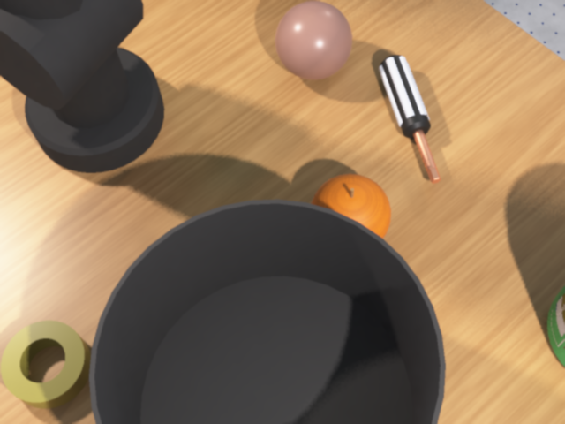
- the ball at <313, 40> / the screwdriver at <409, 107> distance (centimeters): 9
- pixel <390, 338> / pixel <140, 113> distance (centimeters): 26
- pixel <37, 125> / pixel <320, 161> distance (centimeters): 23
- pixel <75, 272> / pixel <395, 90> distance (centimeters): 29
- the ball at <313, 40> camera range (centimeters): 61
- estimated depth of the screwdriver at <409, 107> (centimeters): 61
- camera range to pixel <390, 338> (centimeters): 55
